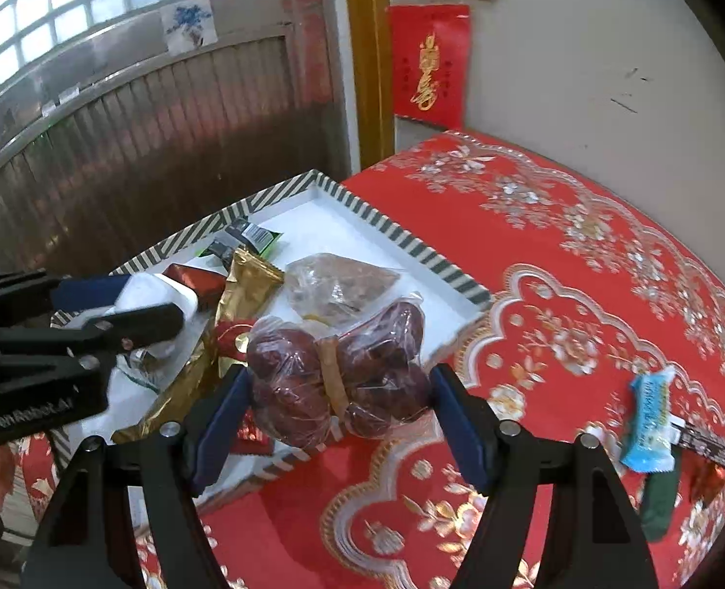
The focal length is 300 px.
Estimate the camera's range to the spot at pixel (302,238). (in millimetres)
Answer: 277
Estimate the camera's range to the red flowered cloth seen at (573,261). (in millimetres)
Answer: 256
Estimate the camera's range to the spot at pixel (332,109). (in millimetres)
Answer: 525
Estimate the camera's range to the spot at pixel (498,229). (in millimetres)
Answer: 287
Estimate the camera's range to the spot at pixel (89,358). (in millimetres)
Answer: 64
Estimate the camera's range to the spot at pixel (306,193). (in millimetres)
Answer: 308
